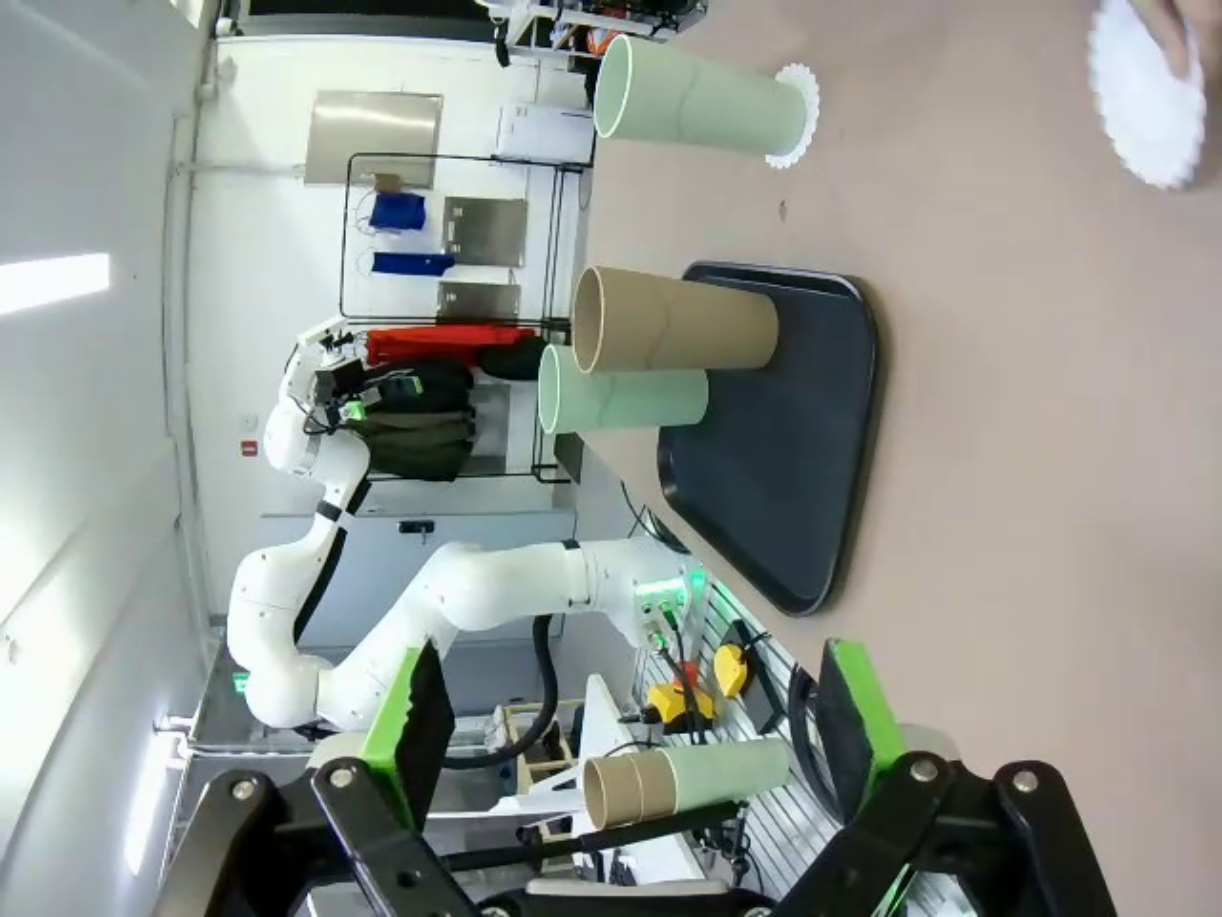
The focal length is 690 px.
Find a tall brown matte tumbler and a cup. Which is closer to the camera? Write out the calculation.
Tall brown matte tumbler: pixel (634, 319), depth ≈ 50.6 cm
Cup: pixel (579, 402), depth ≈ 63.3 cm
Compare the depths: 50.6 < 63.3
Closer to the camera: tall brown matte tumbler
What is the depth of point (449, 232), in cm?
397.0
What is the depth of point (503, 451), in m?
4.52
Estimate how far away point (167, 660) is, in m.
3.45
